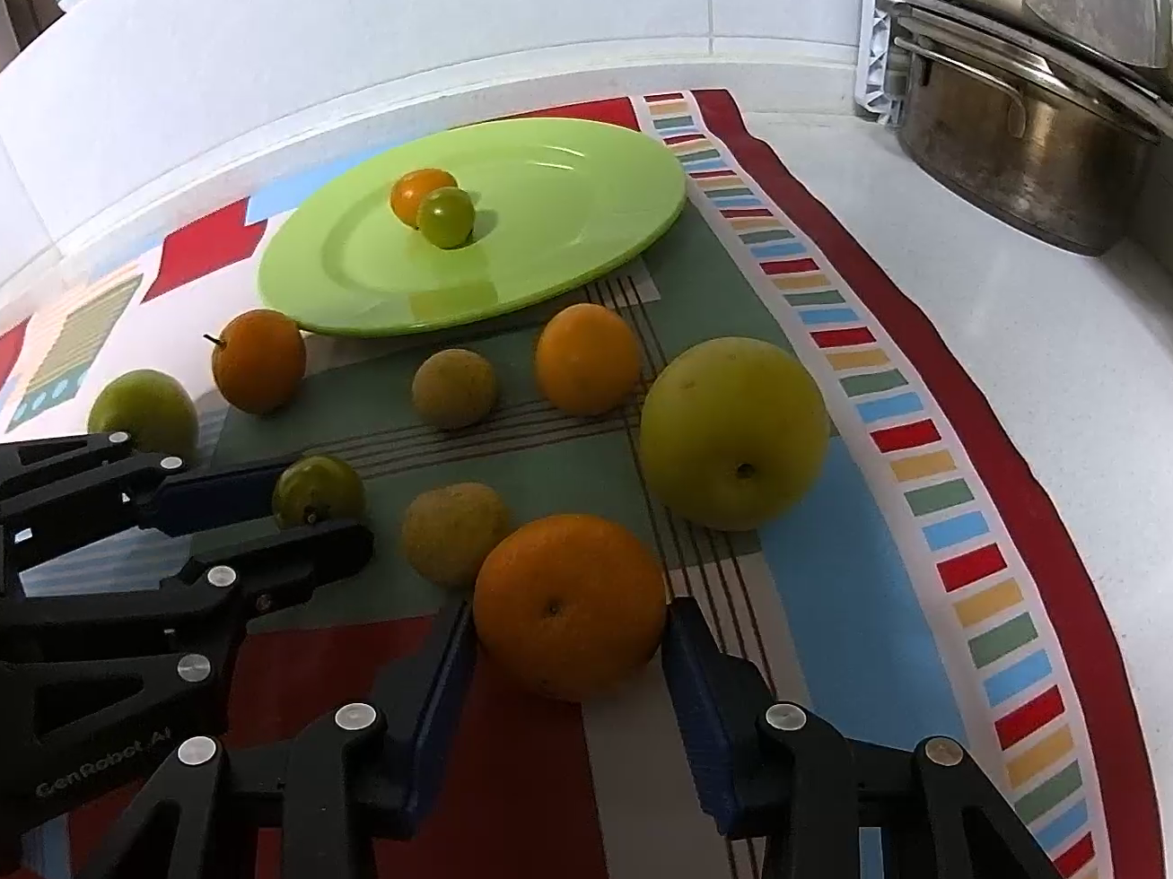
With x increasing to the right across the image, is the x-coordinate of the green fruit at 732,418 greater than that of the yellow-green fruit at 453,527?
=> yes
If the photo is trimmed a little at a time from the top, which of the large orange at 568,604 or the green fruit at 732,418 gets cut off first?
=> the green fruit
